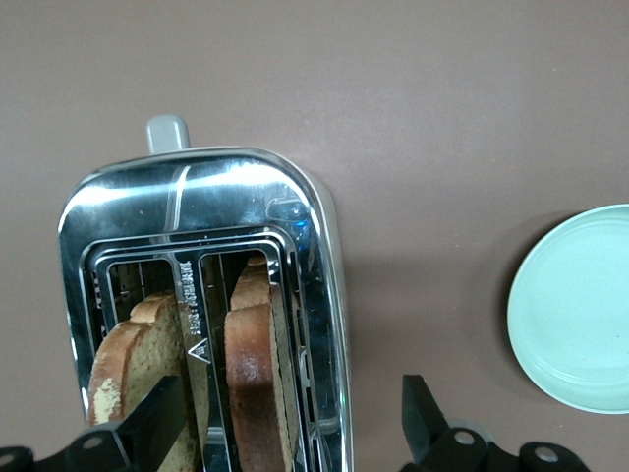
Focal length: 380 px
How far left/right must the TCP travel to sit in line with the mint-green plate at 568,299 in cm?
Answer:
right by 25.3
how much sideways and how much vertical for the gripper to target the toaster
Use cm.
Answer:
left by 6.5; up by 6.9
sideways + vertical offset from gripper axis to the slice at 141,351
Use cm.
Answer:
left by 7.5; up by 0.7
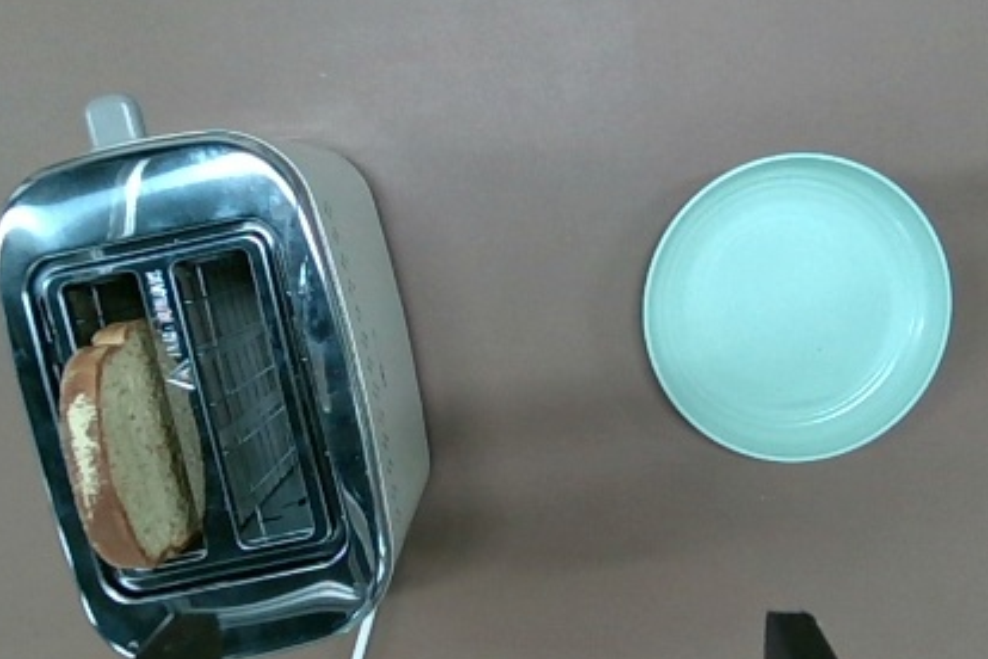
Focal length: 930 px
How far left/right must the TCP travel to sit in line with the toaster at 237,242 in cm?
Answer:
left by 13.2
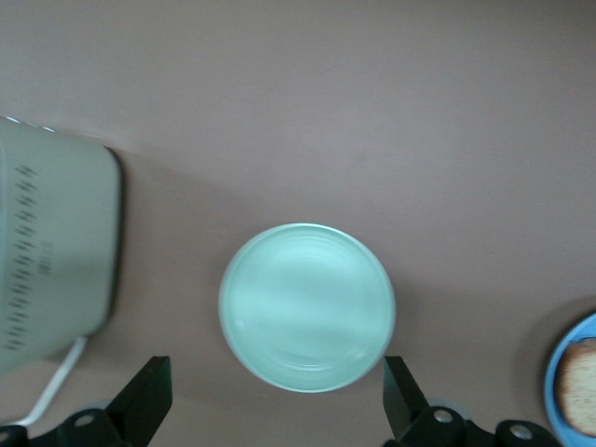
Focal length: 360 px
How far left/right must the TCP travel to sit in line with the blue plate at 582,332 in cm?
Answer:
right by 31.4
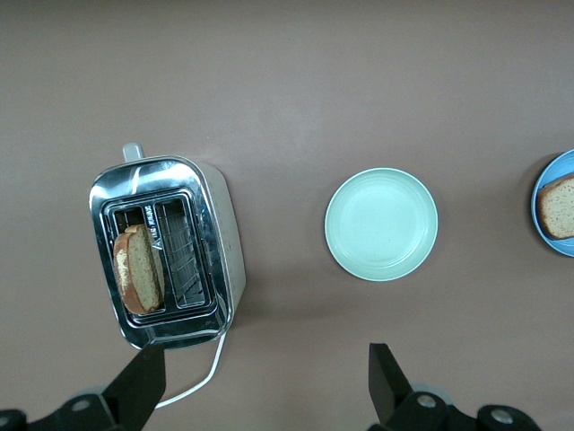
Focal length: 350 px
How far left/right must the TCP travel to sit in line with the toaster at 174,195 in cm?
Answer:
left by 13.3
